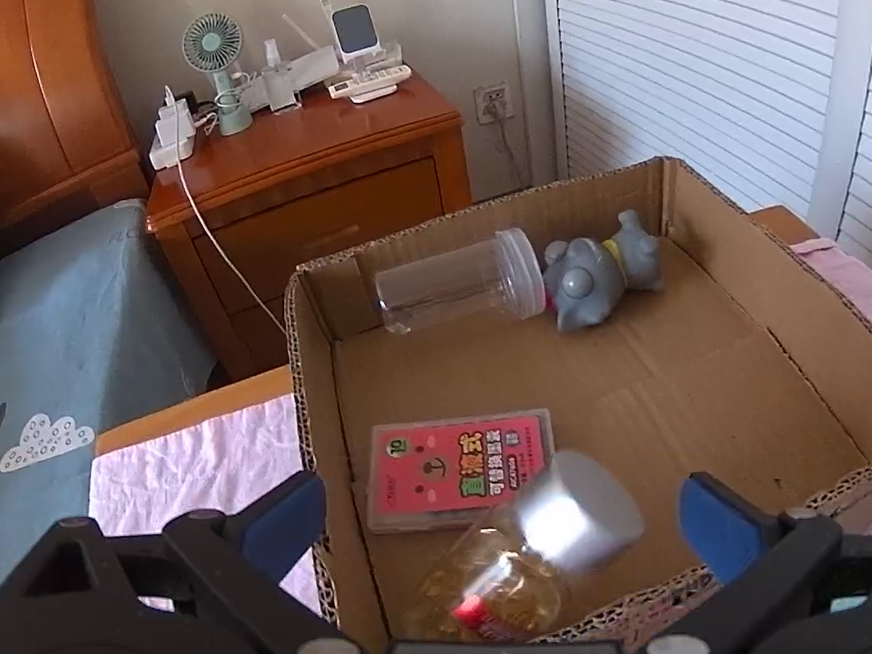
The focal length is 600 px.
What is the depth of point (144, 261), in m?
0.713
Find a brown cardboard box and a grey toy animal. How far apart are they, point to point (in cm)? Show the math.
Brown cardboard box: pixel (747, 372), depth ≈ 30.3 cm
Grey toy animal: pixel (587, 275), depth ≈ 32.8 cm
Difference in the image plane ≈ 10.0 cm
Depth difference = 32.8 - 30.3 = 2.5 cm
Straight-line distance = √(difference in the image plane² + depth difference²) = √(10.0² + 2.5²) = 10.3 cm
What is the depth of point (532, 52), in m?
1.183
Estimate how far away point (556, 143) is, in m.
1.338
